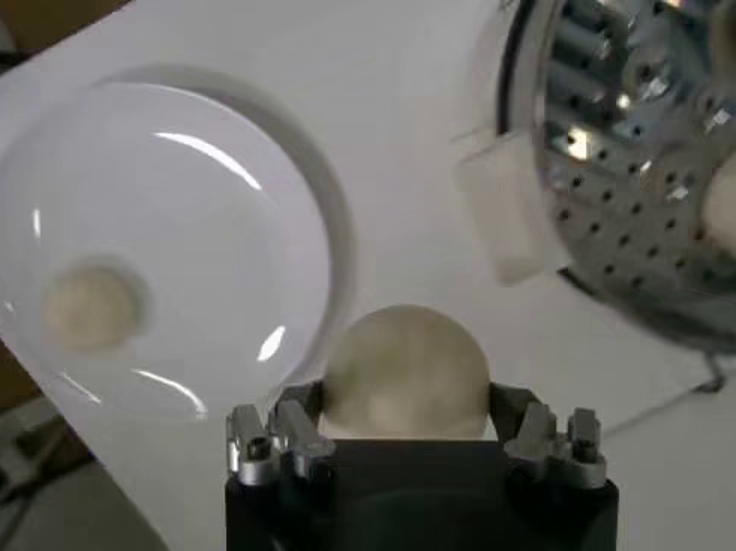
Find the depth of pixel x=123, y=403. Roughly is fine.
Roughly 51 centimeters from the viewpoint.
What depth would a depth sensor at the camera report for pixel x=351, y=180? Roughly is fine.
Depth: 47 centimeters.
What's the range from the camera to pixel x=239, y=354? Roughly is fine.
51 centimeters, roughly.
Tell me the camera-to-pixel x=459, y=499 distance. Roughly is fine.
Around 14 centimeters.
